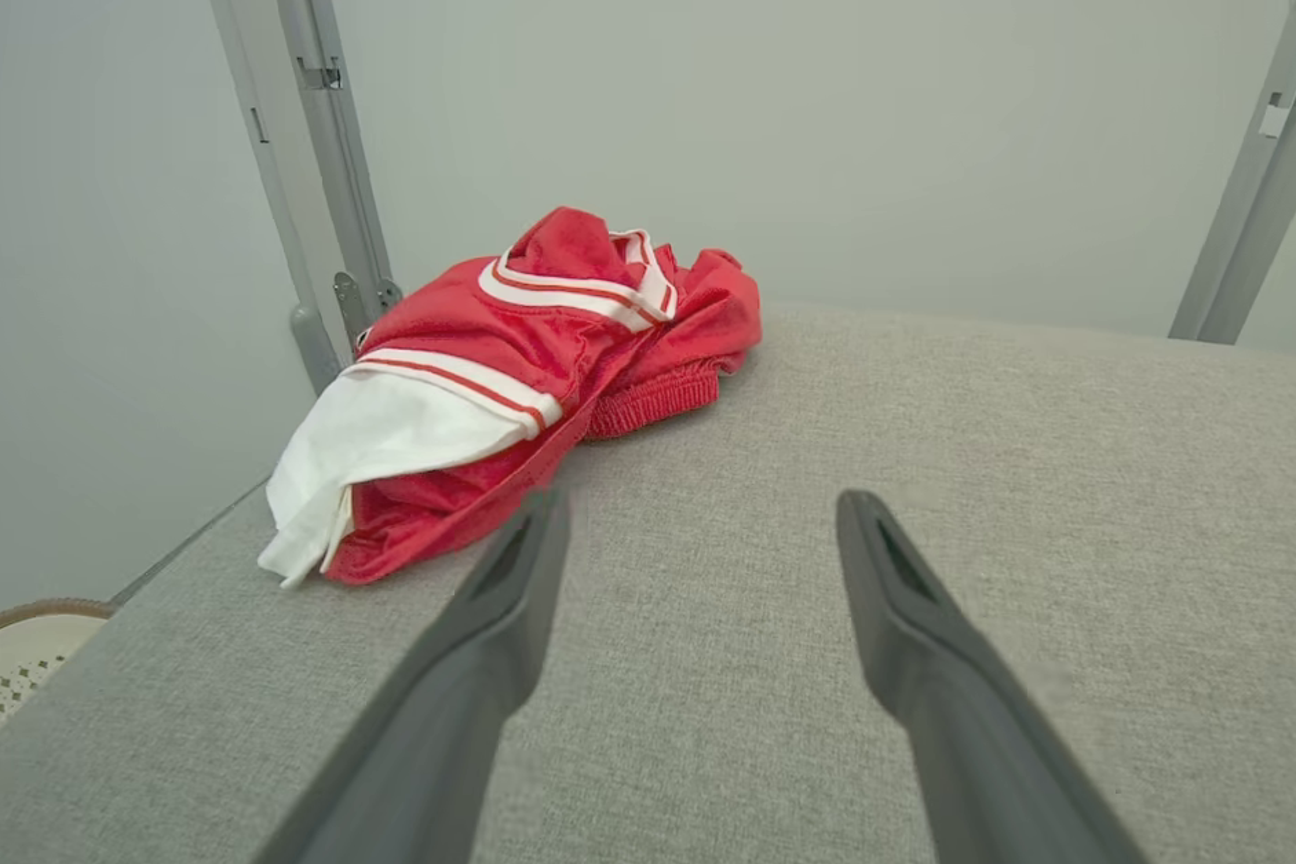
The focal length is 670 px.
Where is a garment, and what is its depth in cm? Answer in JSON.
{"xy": [573, 339], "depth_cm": 29.0}
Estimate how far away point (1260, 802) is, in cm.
18.3
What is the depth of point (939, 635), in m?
0.078
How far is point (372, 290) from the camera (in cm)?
90.7
